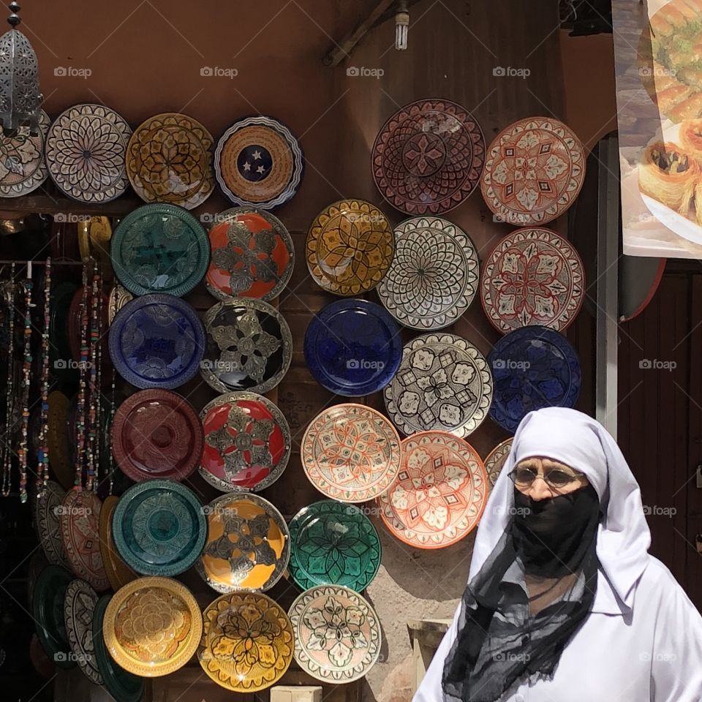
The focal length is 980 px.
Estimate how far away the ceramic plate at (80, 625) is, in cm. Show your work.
Edge pixels: (84, 581), (88, 679)
True size ≈ 37.2 cm
Size in the image = sqrt((88 - 84)^2 + (679 - 581)^2) = 98 px
Depth = focal length * true size / size in the image = 980 * 37.2 / 98 = 372.0 cm
